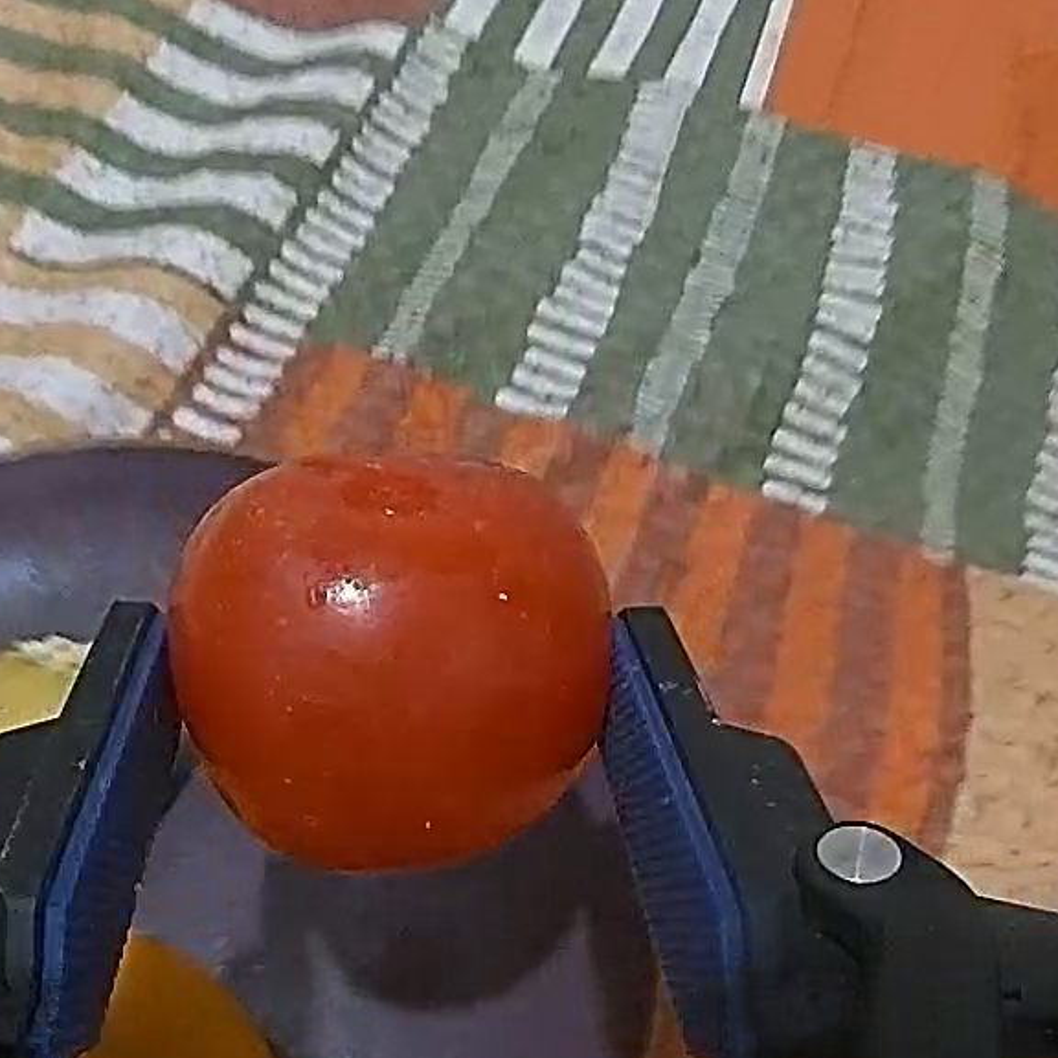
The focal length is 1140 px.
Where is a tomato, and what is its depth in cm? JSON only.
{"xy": [386, 641], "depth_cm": 9.7}
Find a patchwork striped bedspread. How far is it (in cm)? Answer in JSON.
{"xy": [763, 153], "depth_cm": 30.2}
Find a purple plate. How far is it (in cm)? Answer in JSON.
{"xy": [458, 1024], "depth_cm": 15.2}
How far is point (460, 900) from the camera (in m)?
0.166
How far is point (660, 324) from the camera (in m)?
0.269
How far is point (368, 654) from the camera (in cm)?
9.6
